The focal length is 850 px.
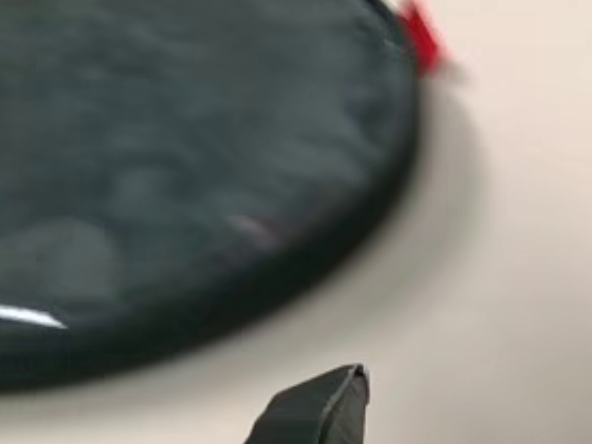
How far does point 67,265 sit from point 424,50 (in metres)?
0.127

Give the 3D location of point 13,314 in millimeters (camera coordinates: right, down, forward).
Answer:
(-61, 21, 198)

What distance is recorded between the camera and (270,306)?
211 millimetres

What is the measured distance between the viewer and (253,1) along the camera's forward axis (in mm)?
281

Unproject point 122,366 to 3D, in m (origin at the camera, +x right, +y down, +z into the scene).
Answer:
(-0.039, 0.034, 0.202)

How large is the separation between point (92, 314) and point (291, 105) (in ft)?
0.287

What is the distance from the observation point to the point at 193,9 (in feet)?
0.918

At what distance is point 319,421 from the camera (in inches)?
3.08

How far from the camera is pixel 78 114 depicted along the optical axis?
250 millimetres

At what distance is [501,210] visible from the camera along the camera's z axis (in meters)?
0.232

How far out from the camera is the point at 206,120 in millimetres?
247

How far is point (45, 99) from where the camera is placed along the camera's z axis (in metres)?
0.255

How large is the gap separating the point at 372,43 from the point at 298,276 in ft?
0.299

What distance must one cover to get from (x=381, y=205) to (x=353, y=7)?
3.28 inches

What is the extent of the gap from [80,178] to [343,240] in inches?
2.77

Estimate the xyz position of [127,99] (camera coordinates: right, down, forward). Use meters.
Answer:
(-0.046, -0.034, 0.254)

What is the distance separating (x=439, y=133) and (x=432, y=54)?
30 millimetres

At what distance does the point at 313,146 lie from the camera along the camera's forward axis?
0.238 metres
